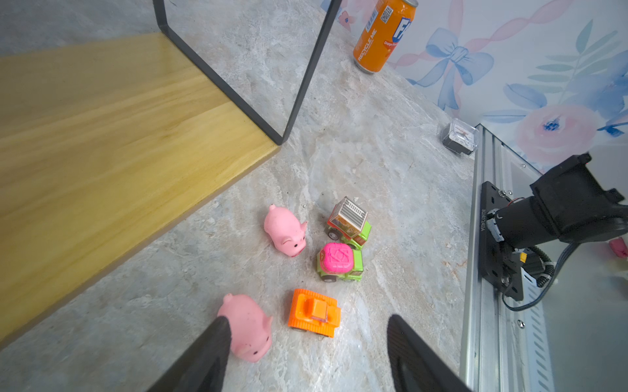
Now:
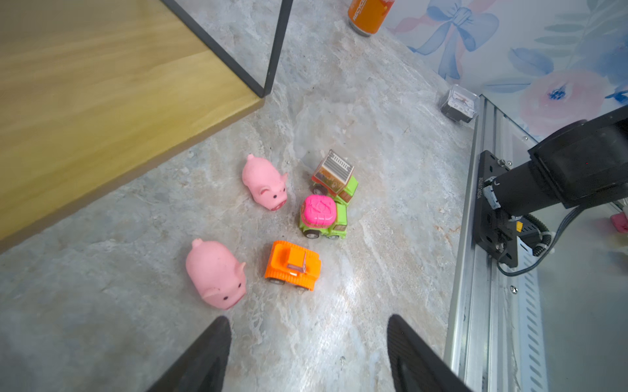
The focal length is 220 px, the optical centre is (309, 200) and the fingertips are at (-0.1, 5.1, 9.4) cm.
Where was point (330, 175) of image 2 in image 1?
[346, 222]
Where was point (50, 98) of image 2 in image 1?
[92, 160]
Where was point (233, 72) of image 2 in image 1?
[252, 120]
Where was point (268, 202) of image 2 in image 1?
[289, 250]
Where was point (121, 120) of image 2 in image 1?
[154, 177]
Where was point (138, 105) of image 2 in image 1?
[169, 160]
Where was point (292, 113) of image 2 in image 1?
[306, 156]
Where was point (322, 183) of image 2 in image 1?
[338, 228]
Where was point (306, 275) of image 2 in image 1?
[328, 324]
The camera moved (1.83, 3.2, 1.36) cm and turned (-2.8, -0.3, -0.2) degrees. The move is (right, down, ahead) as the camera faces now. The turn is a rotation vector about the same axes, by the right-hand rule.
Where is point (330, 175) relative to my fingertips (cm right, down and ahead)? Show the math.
Match in image 1: (346, 222)
Lens distortion: small, but non-square pixels can throw off triangulation
Depth ≈ 20.7 cm
Right of the camera ≈ 2.0 cm
Down from the camera ≈ -2.2 cm
Offset = (right, down, depth) - fingertips = (2.0, -2.2, 20.7) - (-0.1, 5.1, 9.4) = (2.1, -7.3, 11.3) cm
Would the fingertips close on that exact spot? no
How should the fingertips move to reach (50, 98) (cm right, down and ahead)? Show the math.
Match in image 1: (92, 160)
Lens distortion: small
With the camera's turn undone = (92, 160) rotated by (2.8, 0.3, 0.2) degrees = (92, 148)
Disparity in y = 148 - 98 = 50 px
Pixels from centre = 148 - 200 = -52 px
Depth = (focal length · move down - pixels from centre · move ahead) / disparity = (220 · 3.2 - (-52) · 1.36) / 50 = (704 - (-70.72)) / 50 = 774.72 / 50 = 15.5 cm
Right of the camera ≈ -18.2 cm
Down from the camera ≈ -6.8 cm
Offset = (right, down, depth) - fingertips = (-18.2, -6.8, 15.5) - (-0.1, 5.1, 9.4) = (-18.1, -11.9, 6.1) cm
Would the fingertips close on that exact spot? no
